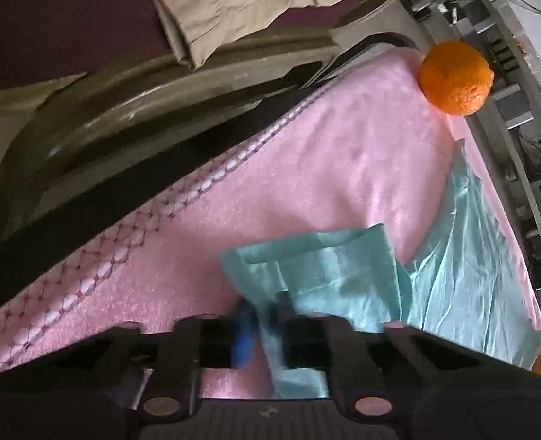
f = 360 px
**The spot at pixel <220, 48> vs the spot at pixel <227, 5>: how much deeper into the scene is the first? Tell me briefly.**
3.5 cm.

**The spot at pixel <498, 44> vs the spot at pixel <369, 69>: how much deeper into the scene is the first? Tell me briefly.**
136.2 cm.

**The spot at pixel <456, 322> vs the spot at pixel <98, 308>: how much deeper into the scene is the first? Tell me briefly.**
17.2 cm.

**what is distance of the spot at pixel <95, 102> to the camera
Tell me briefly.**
About 13.5 cm from the camera.

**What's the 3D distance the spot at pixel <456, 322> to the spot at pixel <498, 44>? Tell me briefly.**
Close to 217.9 cm.

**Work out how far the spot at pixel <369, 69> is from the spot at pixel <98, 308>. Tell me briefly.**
Looks like 31.7 cm.

